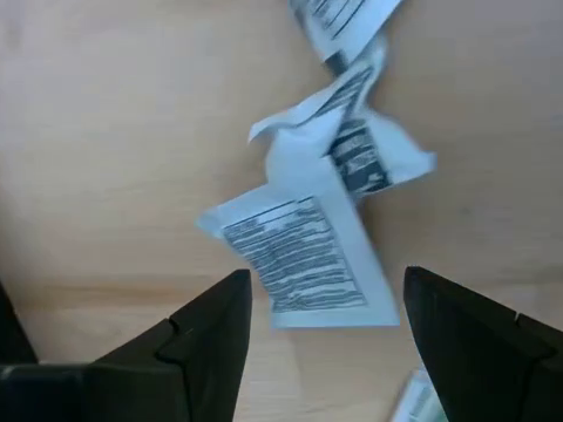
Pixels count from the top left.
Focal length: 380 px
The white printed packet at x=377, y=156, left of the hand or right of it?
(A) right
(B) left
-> (A) right
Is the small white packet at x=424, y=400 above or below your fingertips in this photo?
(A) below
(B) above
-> (A) below
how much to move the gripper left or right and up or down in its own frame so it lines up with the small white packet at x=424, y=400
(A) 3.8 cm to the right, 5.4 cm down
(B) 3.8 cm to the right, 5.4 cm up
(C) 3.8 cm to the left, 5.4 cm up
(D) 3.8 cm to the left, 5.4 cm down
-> (A) 3.8 cm to the right, 5.4 cm down
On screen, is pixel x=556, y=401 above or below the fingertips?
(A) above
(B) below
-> (B) below
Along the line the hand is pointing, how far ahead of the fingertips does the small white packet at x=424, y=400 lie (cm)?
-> 0.9 cm
